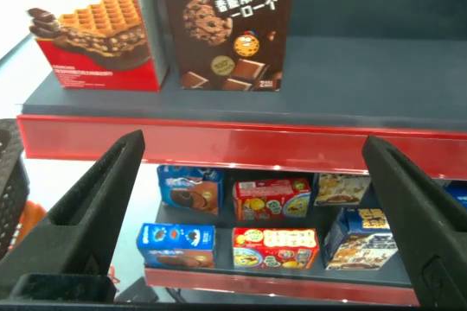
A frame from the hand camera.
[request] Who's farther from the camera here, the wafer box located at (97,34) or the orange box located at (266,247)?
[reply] the orange box
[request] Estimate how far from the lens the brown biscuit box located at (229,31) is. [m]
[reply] 0.216 m
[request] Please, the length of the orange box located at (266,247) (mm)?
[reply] 149 mm
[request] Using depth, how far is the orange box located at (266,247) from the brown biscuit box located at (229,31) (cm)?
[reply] 38.3 cm
